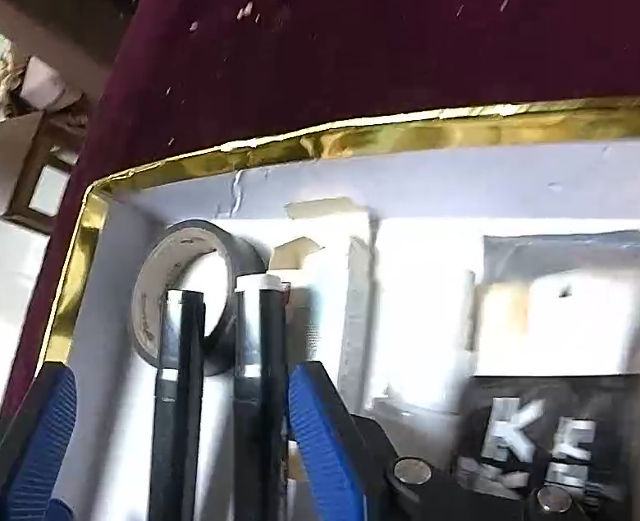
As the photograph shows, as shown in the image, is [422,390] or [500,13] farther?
[500,13]

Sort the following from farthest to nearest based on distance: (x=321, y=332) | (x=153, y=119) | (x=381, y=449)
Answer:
(x=153, y=119), (x=321, y=332), (x=381, y=449)

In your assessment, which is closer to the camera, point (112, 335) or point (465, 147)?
point (465, 147)

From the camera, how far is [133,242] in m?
0.201

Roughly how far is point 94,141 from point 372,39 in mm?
173

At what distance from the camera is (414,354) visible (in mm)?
125

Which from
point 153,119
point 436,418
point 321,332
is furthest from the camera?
point 153,119

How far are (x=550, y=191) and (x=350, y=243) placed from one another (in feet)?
0.201

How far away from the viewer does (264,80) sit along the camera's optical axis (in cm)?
21.4

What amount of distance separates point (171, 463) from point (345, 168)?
10.6 centimetres

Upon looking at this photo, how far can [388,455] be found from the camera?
0.090m

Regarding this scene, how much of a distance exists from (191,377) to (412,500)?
97 millimetres

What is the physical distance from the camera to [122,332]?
201 mm

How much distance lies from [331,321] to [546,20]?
0.129 metres

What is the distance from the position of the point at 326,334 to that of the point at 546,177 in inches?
2.96

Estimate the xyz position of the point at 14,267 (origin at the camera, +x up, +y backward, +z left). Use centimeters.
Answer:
(-3.5, -179.3, 123.3)

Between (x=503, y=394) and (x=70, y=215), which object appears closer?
(x=503, y=394)

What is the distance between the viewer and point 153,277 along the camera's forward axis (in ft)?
0.622

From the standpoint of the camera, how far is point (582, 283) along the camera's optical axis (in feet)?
0.339

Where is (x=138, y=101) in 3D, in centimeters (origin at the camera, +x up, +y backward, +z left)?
(8.8, -25.6, 9.7)

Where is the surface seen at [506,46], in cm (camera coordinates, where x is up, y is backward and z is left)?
(7.2, -16.0, -7.0)

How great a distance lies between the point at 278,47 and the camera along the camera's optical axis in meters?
0.216

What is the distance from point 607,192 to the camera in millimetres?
108
